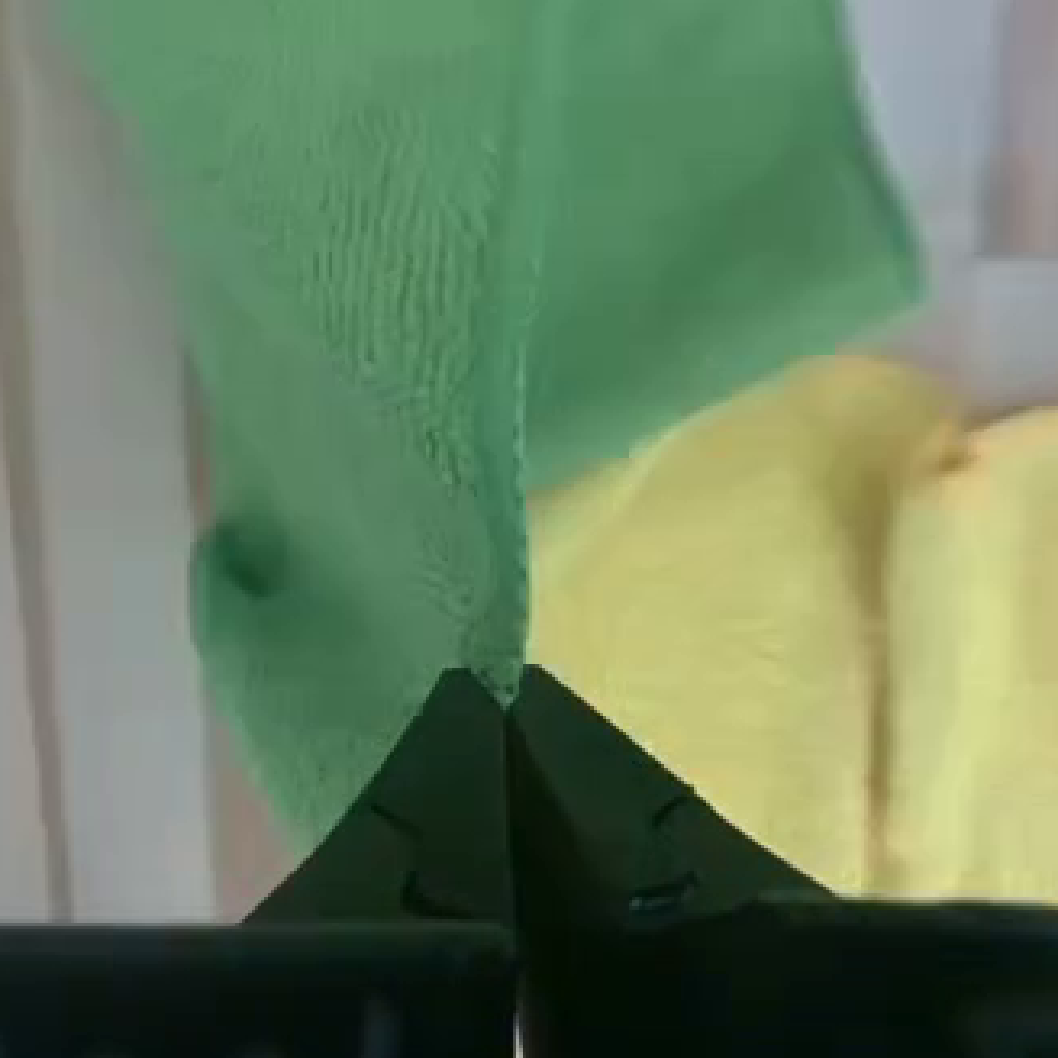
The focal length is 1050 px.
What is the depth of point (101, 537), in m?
0.250
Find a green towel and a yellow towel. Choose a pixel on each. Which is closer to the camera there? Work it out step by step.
Green towel: pixel (582, 217), depth: about 22.0 cm
Yellow towel: pixel (975, 649), depth: about 24.3 cm
Compare the depths: 22.0 < 24.3
Closer: green towel
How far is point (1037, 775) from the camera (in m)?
0.247
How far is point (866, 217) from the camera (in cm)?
22.3
